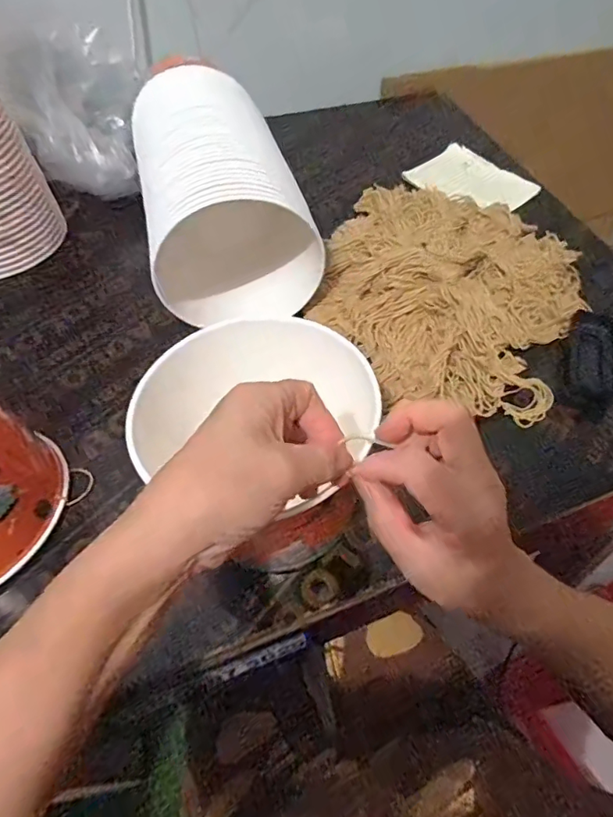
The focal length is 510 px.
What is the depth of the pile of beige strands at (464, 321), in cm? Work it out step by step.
Opposite edges: (333, 233), (585, 310)
True size ~ 30.6 cm
Apparent size = sqrt((585 - 333)**2 + (310 - 233)**2) = 264 px
Depth = focal length * true size / apparent size = 510 * 30.6 / 264 = 59.1 cm
